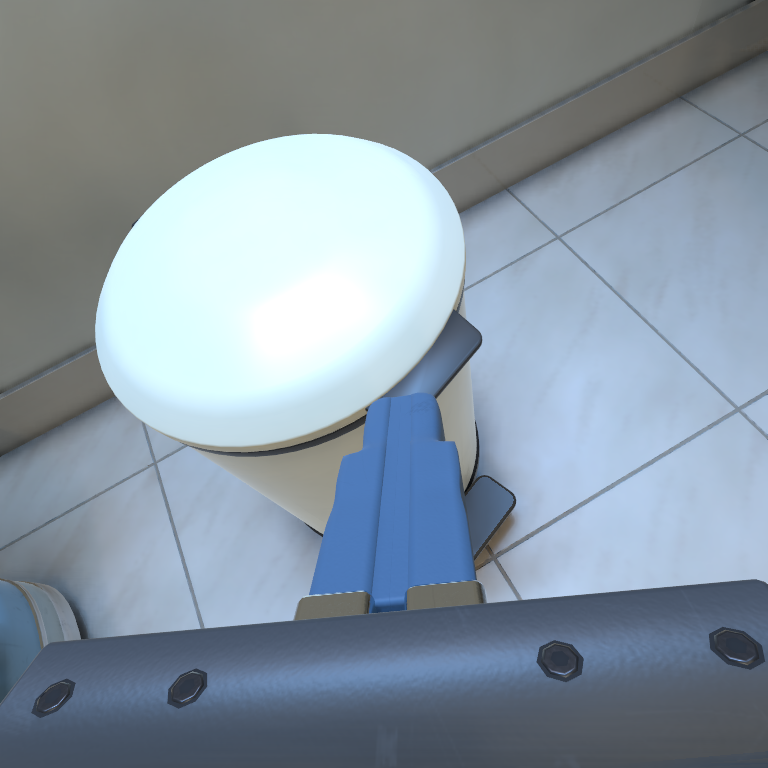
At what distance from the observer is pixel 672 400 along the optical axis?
1.958 ft

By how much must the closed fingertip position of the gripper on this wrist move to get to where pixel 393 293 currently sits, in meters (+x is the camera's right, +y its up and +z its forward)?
(-0.003, 0.065, 0.122)

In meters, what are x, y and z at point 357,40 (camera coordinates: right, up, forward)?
(-0.028, 0.365, 0.534)

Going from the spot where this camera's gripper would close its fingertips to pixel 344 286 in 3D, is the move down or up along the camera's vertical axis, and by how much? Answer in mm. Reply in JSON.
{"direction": "up", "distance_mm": 69}

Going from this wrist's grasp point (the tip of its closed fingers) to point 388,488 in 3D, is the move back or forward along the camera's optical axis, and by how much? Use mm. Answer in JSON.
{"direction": "back", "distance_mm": 46}

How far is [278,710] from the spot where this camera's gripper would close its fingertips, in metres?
0.101

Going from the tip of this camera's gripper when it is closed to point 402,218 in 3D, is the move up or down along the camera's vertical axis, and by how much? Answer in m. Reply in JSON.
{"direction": "up", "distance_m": 0.114}

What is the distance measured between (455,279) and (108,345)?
212 millimetres

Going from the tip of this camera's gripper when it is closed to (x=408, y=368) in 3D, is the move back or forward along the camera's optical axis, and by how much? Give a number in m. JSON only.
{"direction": "forward", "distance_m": 0.119}

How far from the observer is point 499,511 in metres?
0.534

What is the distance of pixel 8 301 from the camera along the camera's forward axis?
58.0 centimetres

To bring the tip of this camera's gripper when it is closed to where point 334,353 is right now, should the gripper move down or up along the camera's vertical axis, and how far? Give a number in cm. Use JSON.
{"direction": "up", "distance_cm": 3.2}

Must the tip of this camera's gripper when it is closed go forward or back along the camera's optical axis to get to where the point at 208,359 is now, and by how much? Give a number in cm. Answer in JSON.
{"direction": "forward", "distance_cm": 12.1}

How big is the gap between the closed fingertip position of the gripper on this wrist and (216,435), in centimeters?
15.5

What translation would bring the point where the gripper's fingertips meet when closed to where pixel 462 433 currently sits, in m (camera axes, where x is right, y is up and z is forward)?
(0.062, -0.028, 0.292)

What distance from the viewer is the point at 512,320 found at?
2.261ft

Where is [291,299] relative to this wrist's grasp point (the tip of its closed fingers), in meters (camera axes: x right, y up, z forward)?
(-0.058, 0.062, 0.122)

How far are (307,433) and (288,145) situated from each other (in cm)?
21.0

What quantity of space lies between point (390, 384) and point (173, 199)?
0.685 feet

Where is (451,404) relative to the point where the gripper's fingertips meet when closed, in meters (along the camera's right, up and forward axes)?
(0.042, 0.001, 0.220)
